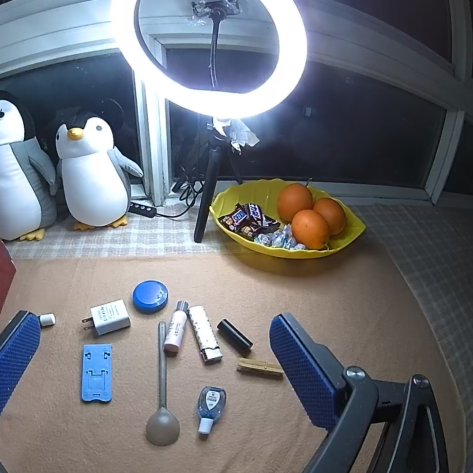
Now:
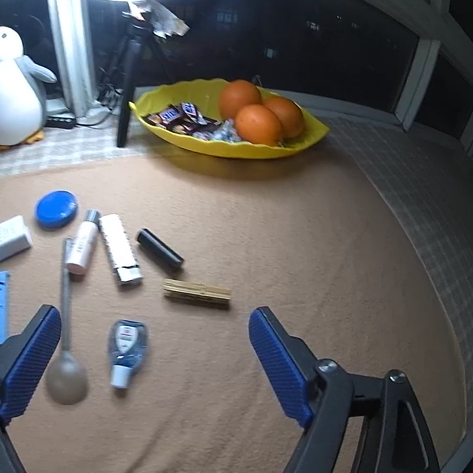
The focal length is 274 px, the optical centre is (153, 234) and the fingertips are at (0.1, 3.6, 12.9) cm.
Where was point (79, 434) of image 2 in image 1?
[168, 467]
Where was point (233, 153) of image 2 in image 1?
[289, 255]
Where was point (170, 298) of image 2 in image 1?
[241, 371]
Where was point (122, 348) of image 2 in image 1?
[209, 406]
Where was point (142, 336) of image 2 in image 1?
[223, 398]
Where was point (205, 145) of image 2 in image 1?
[268, 250]
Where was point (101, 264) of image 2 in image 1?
[189, 344]
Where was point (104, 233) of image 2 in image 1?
[193, 320]
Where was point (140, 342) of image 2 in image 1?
[221, 402]
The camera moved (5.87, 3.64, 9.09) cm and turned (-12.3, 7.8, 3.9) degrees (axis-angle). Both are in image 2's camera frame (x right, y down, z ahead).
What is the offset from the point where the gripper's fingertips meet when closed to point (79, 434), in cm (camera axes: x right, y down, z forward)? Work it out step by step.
Same point in image 1: (168, 467)
Lens distortion: too large to triangulate
Estimated depth ≈ 16.9 cm
Right of the camera ≈ -5.9 cm
Down from the camera ≈ 16.1 cm
Offset = (right, down, depth) − fingertips = (-5.9, 16.1, 16.9) − (0.1, 3.6, 12.9) = (-6.0, 12.5, 4.0) cm
Is that point where the fingertips would close? no
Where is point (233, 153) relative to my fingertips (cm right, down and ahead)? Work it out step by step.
Same point in image 1: (289, 255)
Lens distortion: too large to triangulate
Estimated depth ≈ 32.5 cm
Right of the camera ≈ 10.1 cm
Down from the camera ≈ -10.2 cm
Offset = (right, down, depth) − fingertips = (10.1, -10.2, 32.5) − (0.1, 3.6, 12.9) = (10.0, -13.8, 19.6) cm
Is that point where the fingertips would close? no
